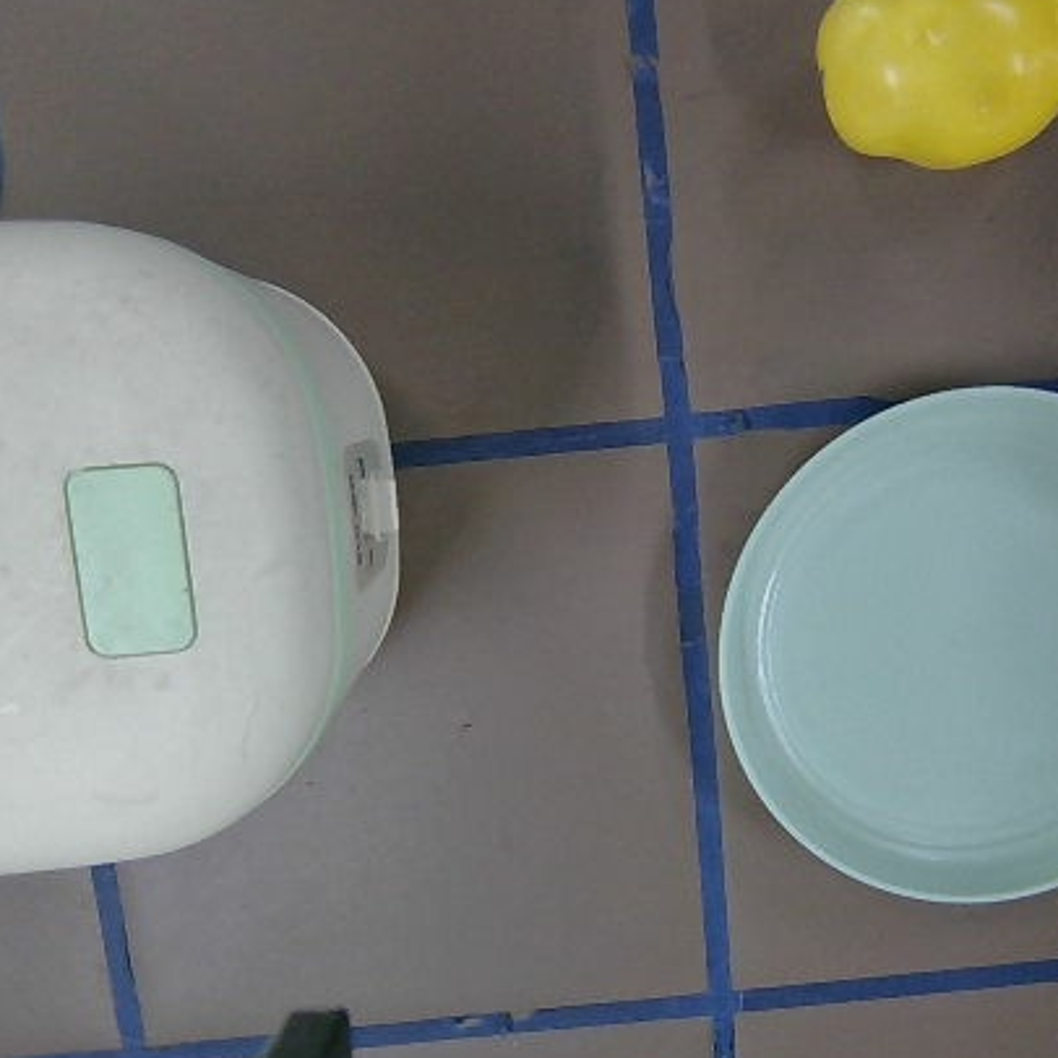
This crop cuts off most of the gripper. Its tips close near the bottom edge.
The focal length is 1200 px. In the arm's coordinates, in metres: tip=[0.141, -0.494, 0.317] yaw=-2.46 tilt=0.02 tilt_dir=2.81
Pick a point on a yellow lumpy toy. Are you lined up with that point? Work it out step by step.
Yellow lumpy toy: at (952, 58)
Going straight down, the gripper lands at: (649, 651)
Gap right in the image: about 0.101 m
Gap up in the image: about 0.209 m
Image right, in the arm's axes = (cos(yaw), sin(yaw)) = (cos(-2.46), sin(-2.46)) = (-0.777, -0.630)
Image up, in the arm's axes = (-sin(yaw), cos(yaw)) = (0.630, -0.777)
Move = gap right * image right + gap up * image up = 0.101 * (-0.777, -0.630) + 0.209 * (0.630, -0.777) = (0.053, -0.226) m
Goal = tip + move = (0.141, -0.494) + (0.053, -0.226) = (0.194, -0.720) m
Distance to move = sqrt(0.053^2 + (-0.226)^2) = 0.232 m
Lined up (within 0.02 m)? 0.232 >= 0.02, so no
